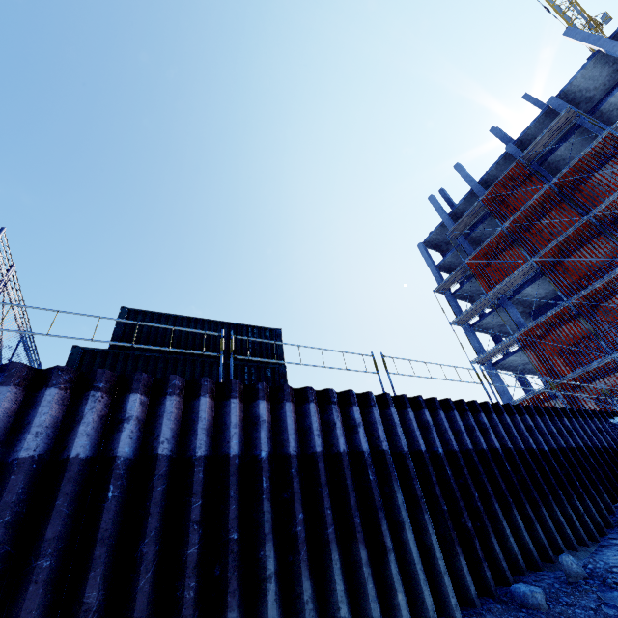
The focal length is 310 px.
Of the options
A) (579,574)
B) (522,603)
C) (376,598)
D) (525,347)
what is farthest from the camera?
(525,347)

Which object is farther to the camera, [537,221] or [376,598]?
[537,221]

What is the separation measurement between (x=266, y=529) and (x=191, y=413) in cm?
199

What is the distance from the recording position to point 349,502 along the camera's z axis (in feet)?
16.7

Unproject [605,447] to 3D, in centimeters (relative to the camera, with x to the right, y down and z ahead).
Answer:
(942, 440, 980)

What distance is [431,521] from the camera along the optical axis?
555 cm

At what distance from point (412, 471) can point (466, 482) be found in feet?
4.73

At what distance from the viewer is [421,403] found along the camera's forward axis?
727cm

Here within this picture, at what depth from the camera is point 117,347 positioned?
10109 mm

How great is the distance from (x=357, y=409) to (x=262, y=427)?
2.10 m

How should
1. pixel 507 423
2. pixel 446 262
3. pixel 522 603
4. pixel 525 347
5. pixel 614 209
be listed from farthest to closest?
pixel 446 262, pixel 525 347, pixel 614 209, pixel 507 423, pixel 522 603

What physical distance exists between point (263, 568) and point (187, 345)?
27.4 ft

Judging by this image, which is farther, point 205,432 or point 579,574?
point 579,574

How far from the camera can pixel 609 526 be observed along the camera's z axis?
762 centimetres

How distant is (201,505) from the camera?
4164 mm

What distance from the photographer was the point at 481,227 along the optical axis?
97.5 feet

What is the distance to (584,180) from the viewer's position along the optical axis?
20484mm

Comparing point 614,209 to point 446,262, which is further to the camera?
point 446,262

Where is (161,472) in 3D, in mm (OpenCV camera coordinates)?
(-1988, 2210, 4172)

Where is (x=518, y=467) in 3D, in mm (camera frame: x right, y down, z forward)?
(5024, 3817, 7426)

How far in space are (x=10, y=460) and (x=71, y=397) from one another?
91 centimetres

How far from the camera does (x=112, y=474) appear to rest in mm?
3932

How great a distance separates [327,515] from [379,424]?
2081 mm
